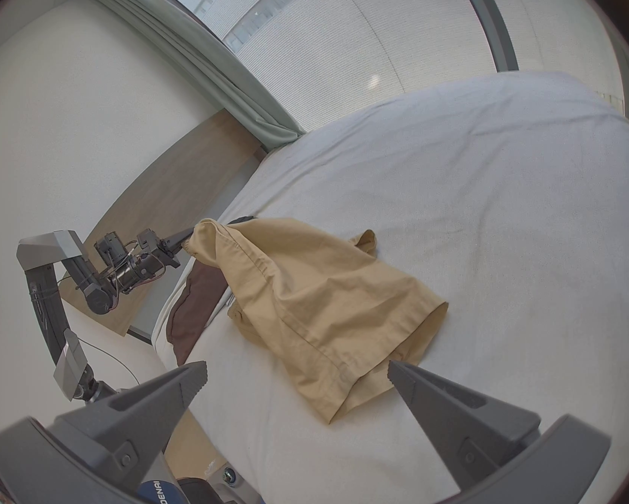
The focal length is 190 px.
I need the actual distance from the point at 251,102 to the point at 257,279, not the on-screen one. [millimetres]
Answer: 1273
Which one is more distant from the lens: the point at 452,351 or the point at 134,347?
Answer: point at 134,347
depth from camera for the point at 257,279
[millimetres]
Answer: 287
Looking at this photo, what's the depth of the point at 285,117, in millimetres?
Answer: 1116
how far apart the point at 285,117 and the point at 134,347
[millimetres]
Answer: 1529
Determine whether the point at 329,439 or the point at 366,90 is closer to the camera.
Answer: point at 329,439
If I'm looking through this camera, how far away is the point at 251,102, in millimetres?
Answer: 1026
